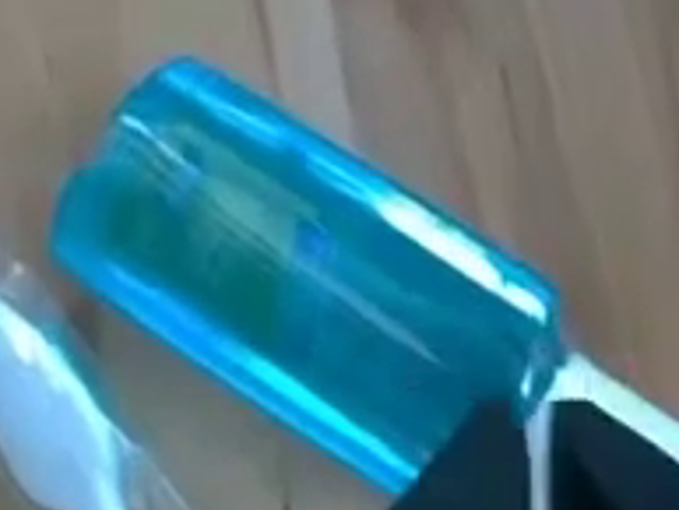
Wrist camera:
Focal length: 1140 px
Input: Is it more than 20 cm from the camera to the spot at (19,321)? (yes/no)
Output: no
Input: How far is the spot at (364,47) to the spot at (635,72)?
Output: 4 cm
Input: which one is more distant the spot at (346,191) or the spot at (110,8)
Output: the spot at (110,8)
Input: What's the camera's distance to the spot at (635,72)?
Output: 16 cm
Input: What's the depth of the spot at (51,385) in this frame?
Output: 15 cm
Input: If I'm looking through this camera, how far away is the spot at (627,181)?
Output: 16 cm
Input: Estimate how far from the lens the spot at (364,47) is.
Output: 17 cm
